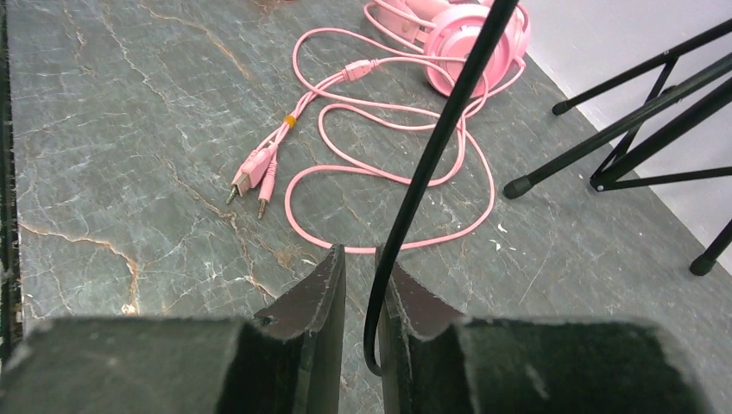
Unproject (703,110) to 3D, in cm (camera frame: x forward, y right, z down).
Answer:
(36.6, 33.6, -9.7)

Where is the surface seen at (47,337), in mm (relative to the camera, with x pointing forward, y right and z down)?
(33, -28, 12)

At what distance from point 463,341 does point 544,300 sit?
336 mm

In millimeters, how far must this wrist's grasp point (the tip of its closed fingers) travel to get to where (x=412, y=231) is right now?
167

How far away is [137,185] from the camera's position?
241 mm

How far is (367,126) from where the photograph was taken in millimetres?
370

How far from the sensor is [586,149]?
1.155ft

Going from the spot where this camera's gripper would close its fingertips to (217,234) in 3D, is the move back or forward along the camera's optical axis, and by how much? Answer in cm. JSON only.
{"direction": "forward", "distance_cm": 9.4}

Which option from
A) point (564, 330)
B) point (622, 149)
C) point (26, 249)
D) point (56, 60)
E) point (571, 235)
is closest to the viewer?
point (564, 330)

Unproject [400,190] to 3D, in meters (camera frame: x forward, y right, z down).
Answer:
(0.334, 0.032, -0.016)

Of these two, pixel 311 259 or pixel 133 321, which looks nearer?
pixel 133 321

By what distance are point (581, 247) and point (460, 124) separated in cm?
18.4

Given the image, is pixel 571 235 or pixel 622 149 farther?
pixel 622 149

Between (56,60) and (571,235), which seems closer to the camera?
(56,60)

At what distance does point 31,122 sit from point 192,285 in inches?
6.01

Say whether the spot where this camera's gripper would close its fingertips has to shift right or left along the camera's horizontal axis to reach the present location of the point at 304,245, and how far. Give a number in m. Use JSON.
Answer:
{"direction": "left", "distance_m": 0.041}

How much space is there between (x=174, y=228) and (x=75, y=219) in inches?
2.07

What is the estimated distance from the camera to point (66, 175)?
0.227 meters

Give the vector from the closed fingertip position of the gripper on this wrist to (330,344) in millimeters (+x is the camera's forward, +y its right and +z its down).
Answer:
(-72, -6, 12)

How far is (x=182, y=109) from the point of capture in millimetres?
292

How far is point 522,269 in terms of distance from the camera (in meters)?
0.338

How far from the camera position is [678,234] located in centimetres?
49.8

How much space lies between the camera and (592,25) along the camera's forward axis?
1.985 ft

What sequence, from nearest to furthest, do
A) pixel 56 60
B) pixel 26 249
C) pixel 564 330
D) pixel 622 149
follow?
1. pixel 564 330
2. pixel 26 249
3. pixel 56 60
4. pixel 622 149

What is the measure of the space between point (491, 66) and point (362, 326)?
12.70 inches

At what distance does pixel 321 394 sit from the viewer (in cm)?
6.4

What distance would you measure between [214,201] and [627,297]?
402 millimetres
